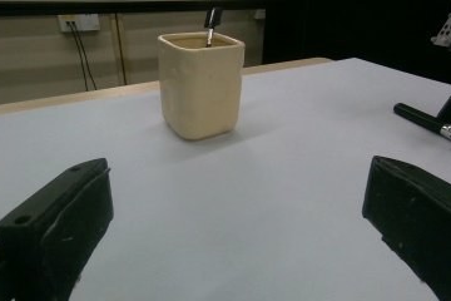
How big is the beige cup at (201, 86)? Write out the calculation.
Real span ≈ 13.5 cm
Opposite edges: (201, 33), (201, 138)
Span in pixels = 138 - 33 = 105 px
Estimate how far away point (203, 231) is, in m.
0.22
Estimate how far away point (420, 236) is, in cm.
7.0
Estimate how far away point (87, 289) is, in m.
0.17
